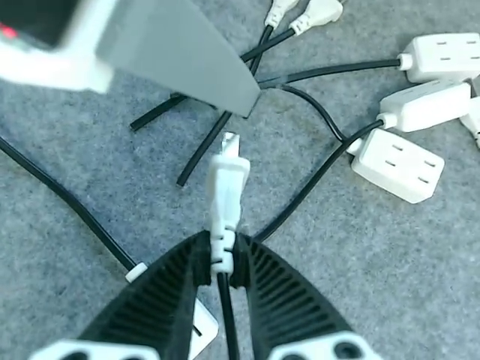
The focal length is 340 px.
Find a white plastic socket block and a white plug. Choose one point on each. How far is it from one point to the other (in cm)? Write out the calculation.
White plastic socket block: pixel (437, 56), depth ≈ 24.4 cm
White plug: pixel (425, 105), depth ≈ 22.6 cm
Difference across the image ≈ 4.3 cm
Depth difference = 24.4 - 22.6 = 1.8 cm
Distance = sqrt(difference across the image^2 + depth difference^2) = sqrt(4.3^2 + 1.8^2) = 4.7 cm
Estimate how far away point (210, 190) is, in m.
0.131
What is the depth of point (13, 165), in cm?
22.1
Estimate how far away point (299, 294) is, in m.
0.095
